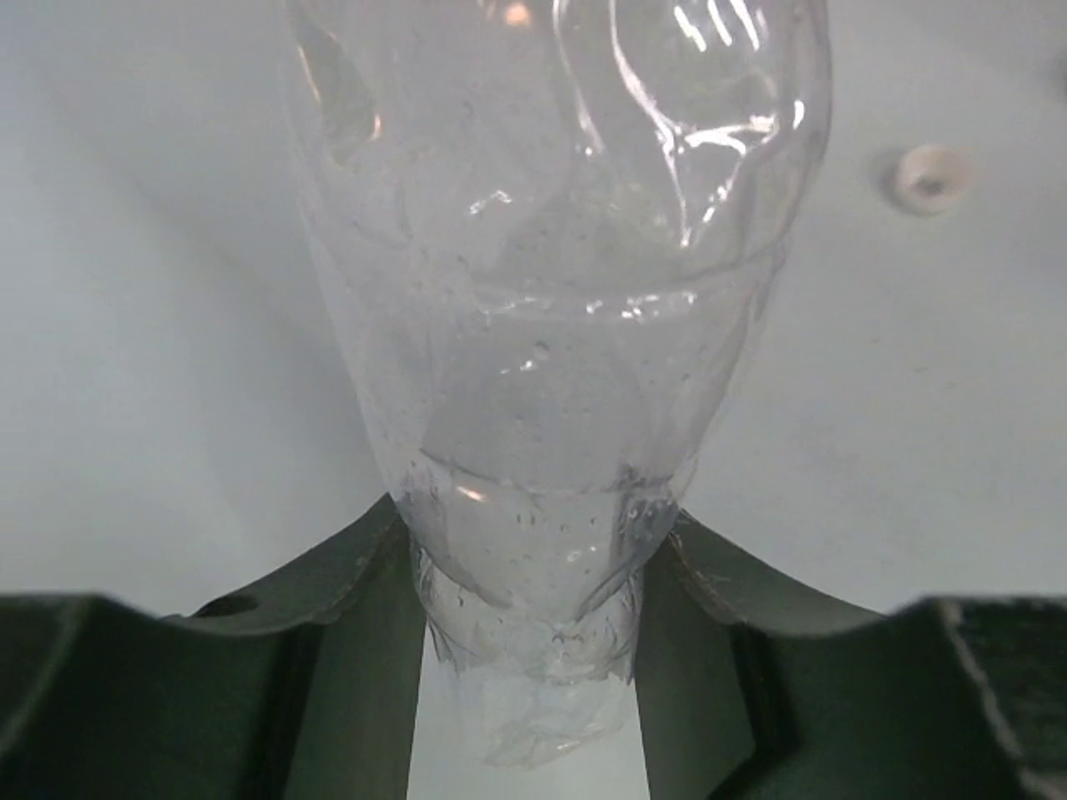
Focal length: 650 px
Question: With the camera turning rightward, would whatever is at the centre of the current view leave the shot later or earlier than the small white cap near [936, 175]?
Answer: earlier

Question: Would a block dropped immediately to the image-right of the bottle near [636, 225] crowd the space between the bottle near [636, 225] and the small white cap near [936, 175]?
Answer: yes

